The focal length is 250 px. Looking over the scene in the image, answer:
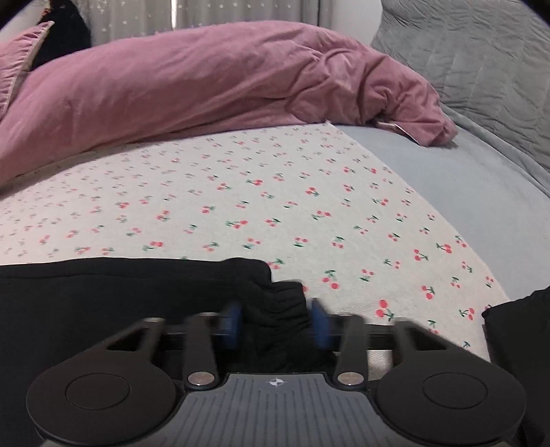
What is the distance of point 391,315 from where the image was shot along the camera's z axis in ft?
0.531

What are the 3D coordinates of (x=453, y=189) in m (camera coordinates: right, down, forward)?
(0.258, -0.082, 0.312)

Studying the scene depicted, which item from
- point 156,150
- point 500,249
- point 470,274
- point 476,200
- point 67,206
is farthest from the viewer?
point 156,150

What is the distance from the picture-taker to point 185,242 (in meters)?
0.211

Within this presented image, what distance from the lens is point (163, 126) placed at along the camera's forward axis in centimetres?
39.3

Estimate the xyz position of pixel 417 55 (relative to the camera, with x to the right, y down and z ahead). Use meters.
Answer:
(0.598, -0.816, 0.767)

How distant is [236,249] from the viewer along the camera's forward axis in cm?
20.7

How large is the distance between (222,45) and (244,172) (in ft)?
0.979

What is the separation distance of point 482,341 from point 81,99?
614 mm

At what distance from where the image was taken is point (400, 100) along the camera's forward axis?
45.0 cm

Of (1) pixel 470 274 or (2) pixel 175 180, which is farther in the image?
(2) pixel 175 180

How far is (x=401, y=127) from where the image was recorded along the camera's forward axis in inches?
18.27

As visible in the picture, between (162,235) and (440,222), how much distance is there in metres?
0.288

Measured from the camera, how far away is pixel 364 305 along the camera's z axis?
6.65 inches

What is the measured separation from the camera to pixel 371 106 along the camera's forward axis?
1.573 feet

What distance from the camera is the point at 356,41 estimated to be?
0.497m

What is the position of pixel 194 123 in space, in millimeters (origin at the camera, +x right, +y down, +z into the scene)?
(-154, -220, 412)

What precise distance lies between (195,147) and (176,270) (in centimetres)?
28.8

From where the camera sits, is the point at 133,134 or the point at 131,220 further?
the point at 133,134

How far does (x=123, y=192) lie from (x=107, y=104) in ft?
0.675

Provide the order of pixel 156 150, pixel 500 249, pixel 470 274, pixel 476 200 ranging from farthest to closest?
pixel 156 150 > pixel 476 200 > pixel 500 249 > pixel 470 274

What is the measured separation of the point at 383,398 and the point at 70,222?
325 mm

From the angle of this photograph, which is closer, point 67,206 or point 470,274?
point 470,274
